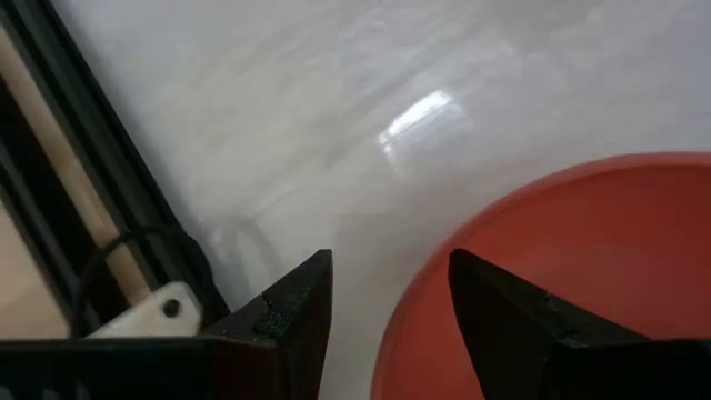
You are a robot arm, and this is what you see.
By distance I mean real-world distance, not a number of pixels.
distance the spot at (79, 106) and the spot at (448, 123) Answer: Roughly 22.1 cm.
For this image, is the spot at (309, 146) less than 10 cm away from the camera? Return a boolean. Answer: False
Which is further into the scene, the spot at (66, 171) or the spot at (419, 93)? Answer: The spot at (66, 171).
How far away from the viewer does the spot at (448, 123) sit? Answer: Roughly 19.2 cm.
If I'm looking through this camera, how far away is the spot at (93, 218)? Answer: Roughly 22.8 cm.
Next, the distance between the spot at (93, 218) and the spot at (309, 146). Answer: Roughly 14.9 cm.
Is the spot at (79, 106) nearer than 54 cm to the camera or not? Return a boolean. Answer: True
